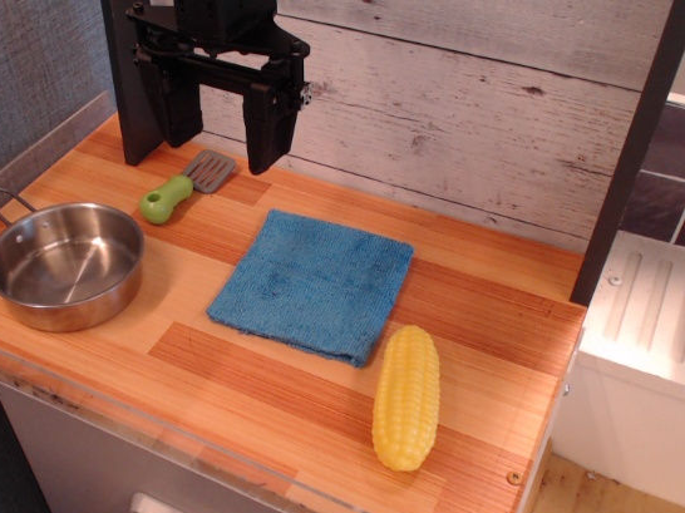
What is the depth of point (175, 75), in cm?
38.5
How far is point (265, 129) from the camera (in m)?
0.359
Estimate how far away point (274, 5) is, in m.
0.371
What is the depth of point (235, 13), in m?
0.347
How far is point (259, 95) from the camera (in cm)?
34.9
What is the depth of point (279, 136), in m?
0.384
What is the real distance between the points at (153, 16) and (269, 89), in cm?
7.7
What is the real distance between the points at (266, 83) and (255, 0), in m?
0.043
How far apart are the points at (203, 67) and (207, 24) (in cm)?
2.8
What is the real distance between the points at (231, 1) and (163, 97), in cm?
6.6
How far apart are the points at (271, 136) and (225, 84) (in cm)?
3.5
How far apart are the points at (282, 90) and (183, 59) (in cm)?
6.0
